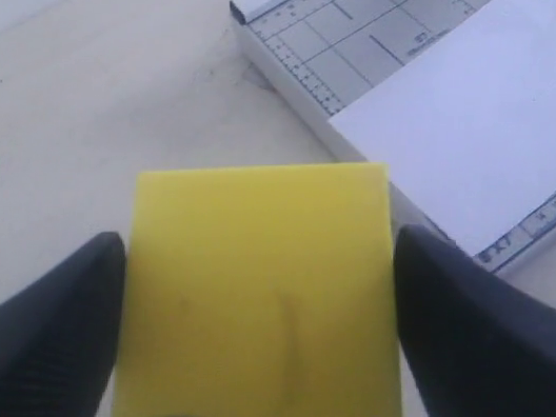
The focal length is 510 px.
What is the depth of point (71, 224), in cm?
31.0
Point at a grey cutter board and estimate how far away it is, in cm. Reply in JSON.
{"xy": [326, 40], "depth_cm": 30.7}
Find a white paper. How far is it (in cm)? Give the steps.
Pixel: (480, 127)
Endpoints: (442, 40), (553, 192)
Apparent span = √((553 - 442)² + (192 - 40)²) = 188 px
Actual span ≈ 10.4 cm
Distance from the camera = focal length × actual span / apparent span = 510 × 10.4 / 188 = 28.2 cm
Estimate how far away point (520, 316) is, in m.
0.079
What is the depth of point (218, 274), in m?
0.092
